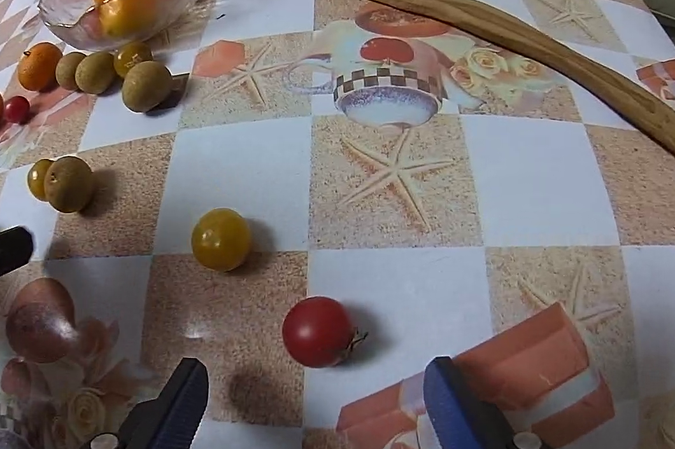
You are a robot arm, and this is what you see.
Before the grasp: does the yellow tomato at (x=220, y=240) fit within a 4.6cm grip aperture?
yes
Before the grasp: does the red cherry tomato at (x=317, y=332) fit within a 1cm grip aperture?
no
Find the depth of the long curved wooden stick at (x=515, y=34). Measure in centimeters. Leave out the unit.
15.8
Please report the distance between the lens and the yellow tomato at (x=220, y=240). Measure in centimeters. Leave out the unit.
13.2
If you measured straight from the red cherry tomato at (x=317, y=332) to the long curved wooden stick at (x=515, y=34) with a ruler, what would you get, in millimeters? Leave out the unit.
179
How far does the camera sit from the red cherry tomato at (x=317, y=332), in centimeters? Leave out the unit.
11.7
